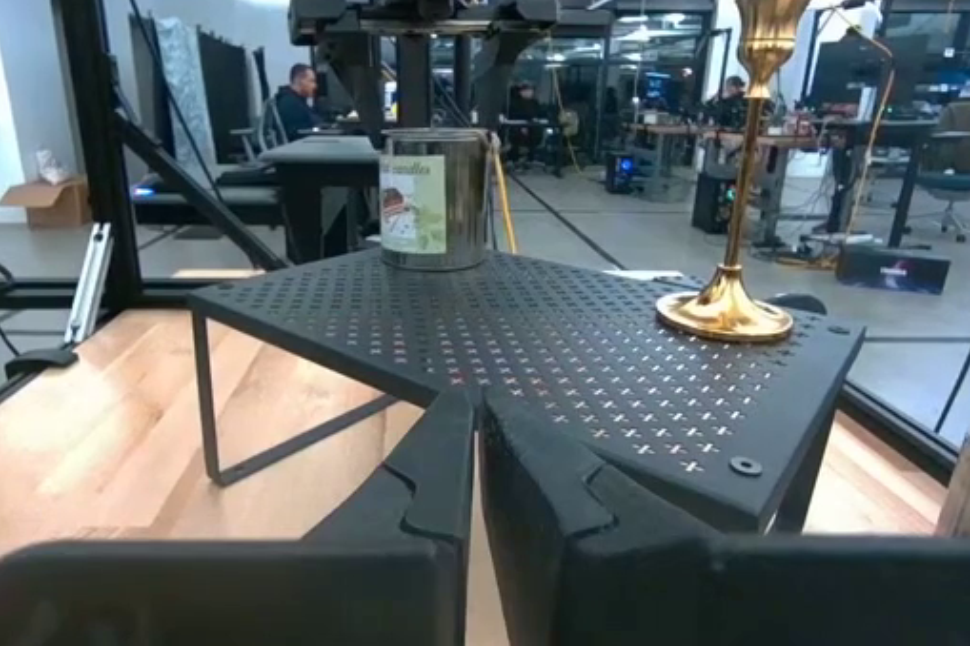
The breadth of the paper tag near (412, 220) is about 1.6 in.
